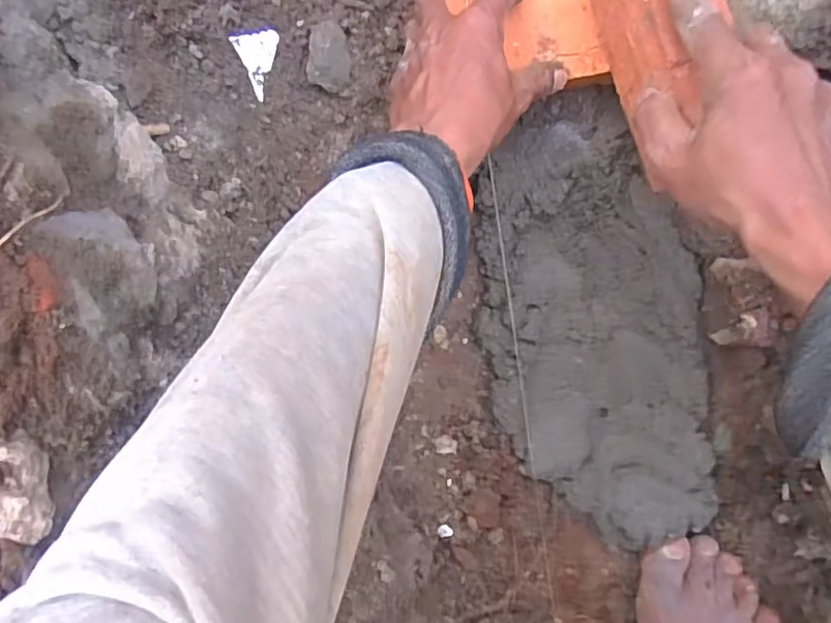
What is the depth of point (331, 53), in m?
0.426
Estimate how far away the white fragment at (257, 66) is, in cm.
43.2
